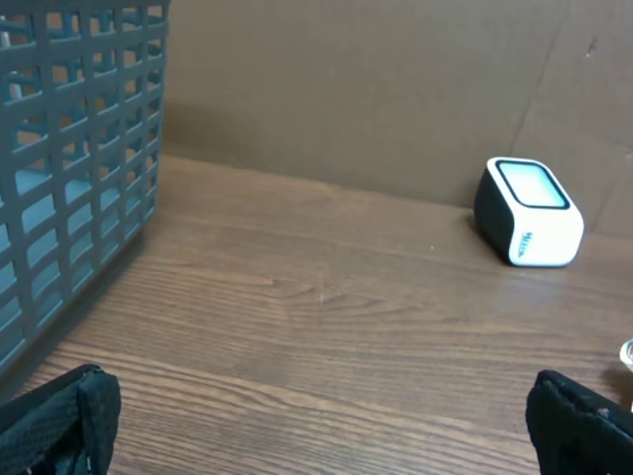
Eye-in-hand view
1. Would you say the spot at pixel (x=388, y=338) sits under 60 centimetres away from the camera? Reply YES or NO.
YES
2. Would you say the spot at pixel (x=65, y=354) sits under 10 centimetres away from the camera? Reply YES or NO.
NO
3. Would you say the spot at pixel (x=433, y=264) sits under 30 centimetres away from the camera? Reply YES or NO.
NO
